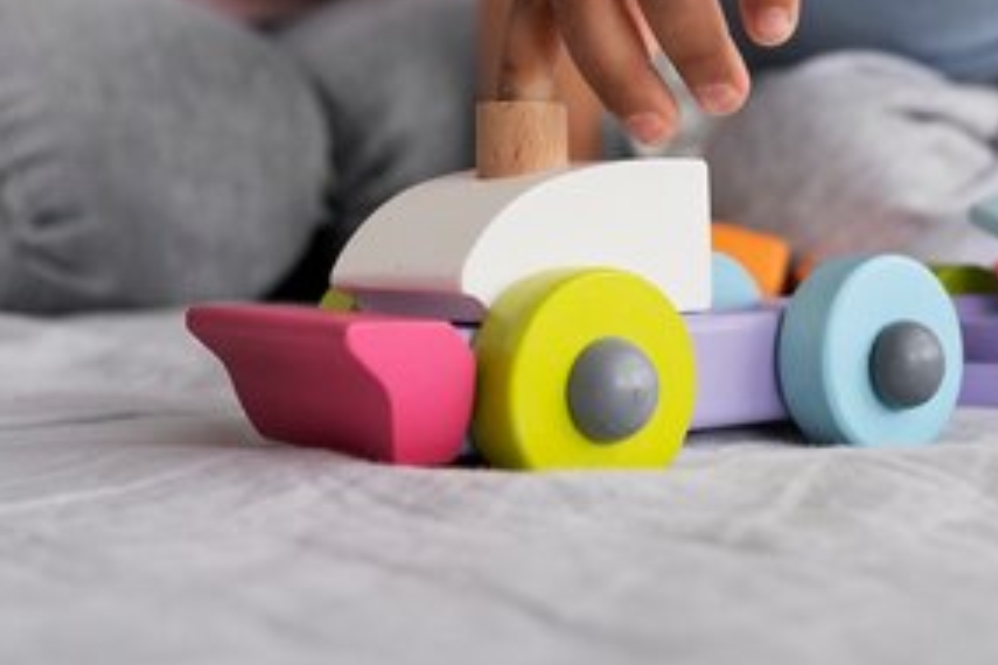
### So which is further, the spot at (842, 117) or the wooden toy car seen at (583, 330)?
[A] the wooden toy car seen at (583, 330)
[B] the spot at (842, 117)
B

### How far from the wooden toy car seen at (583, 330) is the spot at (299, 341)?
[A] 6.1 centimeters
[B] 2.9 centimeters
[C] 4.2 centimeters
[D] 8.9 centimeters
A

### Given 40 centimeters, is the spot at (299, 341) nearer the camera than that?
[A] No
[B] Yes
A

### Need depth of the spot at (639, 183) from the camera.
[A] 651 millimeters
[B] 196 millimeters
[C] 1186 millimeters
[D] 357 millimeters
A

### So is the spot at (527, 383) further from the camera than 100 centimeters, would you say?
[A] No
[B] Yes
A

